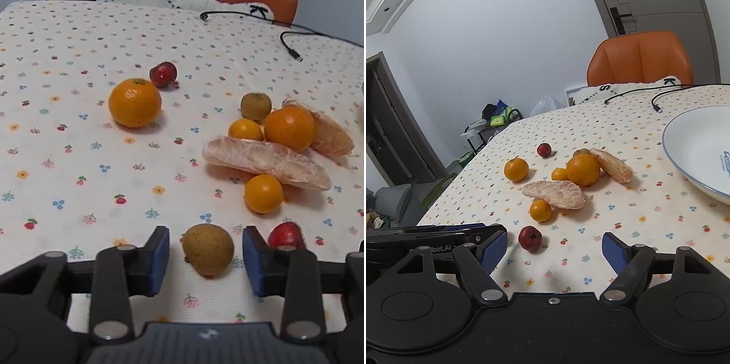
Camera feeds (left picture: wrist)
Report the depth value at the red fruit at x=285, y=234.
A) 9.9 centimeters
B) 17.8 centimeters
B)
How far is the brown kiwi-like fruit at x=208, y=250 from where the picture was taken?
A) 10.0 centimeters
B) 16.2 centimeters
B)
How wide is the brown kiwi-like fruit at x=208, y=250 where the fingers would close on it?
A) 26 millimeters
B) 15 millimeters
A)
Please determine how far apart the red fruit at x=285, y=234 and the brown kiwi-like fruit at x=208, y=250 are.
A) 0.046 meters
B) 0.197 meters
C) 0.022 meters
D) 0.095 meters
A)
